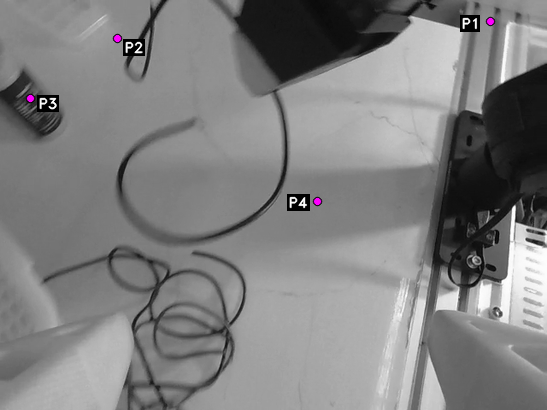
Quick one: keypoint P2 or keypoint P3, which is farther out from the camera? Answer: Keypoint P2.
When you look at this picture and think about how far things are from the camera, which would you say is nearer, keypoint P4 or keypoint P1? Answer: Keypoint P4.
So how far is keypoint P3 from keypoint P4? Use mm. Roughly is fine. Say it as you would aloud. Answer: Three hundred ten millimetres.
